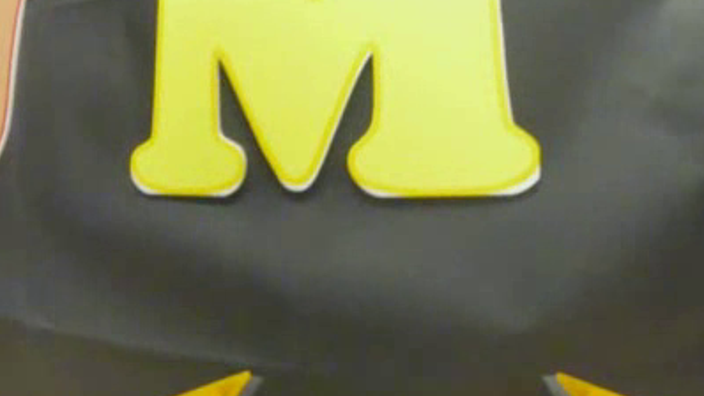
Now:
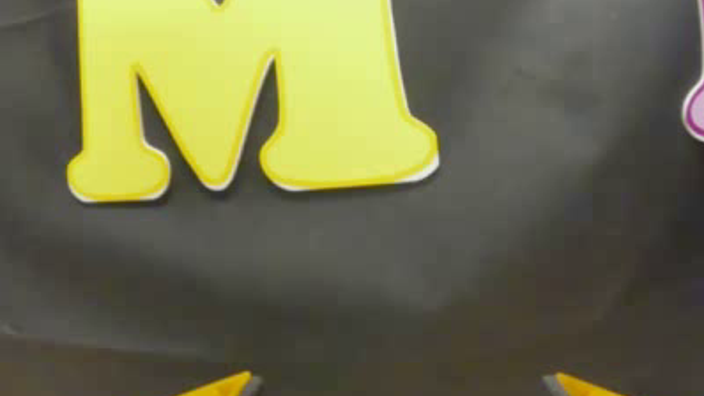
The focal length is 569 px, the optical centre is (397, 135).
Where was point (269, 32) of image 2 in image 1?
[368, 26]
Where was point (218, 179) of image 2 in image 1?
[299, 178]
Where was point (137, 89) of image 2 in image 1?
[217, 76]
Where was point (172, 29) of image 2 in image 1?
[262, 15]
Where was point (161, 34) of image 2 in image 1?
[249, 20]
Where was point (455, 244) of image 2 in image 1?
[549, 263]
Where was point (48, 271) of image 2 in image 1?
[100, 263]
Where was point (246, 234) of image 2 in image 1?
[325, 238]
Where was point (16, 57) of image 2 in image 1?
[85, 35]
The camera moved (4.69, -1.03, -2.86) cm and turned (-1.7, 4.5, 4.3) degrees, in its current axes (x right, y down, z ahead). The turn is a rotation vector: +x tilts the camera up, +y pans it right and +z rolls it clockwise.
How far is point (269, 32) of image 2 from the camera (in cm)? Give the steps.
Same point in image 1: (368, 26)
Lens distortion: too large to triangulate
Estimated depth: about 50.8 cm
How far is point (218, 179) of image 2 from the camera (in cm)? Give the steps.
Same point in image 1: (299, 178)
Lens distortion: too large to triangulate
Estimated depth: about 49.8 cm
